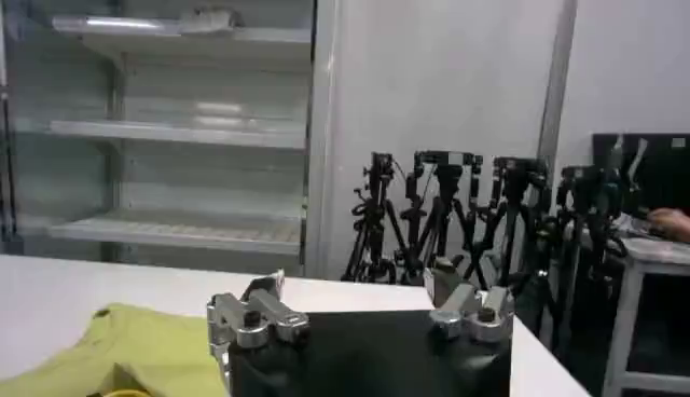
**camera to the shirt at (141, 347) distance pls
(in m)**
0.47 m

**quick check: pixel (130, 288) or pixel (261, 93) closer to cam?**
Pixel (130, 288)

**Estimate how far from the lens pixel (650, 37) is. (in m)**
1.70 m

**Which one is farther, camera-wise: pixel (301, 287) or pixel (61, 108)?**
Pixel (61, 108)

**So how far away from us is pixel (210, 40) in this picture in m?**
1.22 m

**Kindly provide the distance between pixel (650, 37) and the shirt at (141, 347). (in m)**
2.34 m

